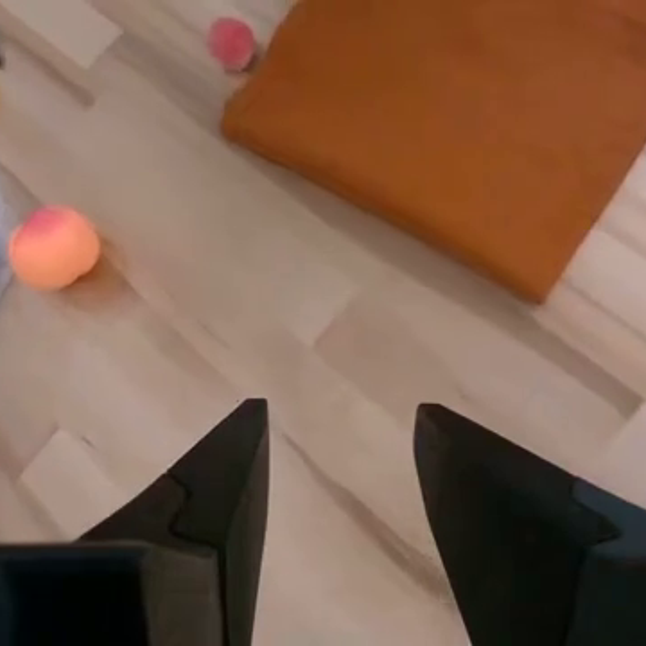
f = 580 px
Query: how much do we shift the wrist sideways to center the fingers on the peach-pink ball at (56, 244)
1) 15 cm to the left
2) 15 cm to the right
Result: 1
Query: What is the depth gap between the gripper fingertips and the peach-pink ball at (56, 244), along the approach direction only?
1) 14 cm
2) 8 cm
3) 44 cm
4) 25 cm
Result: 4
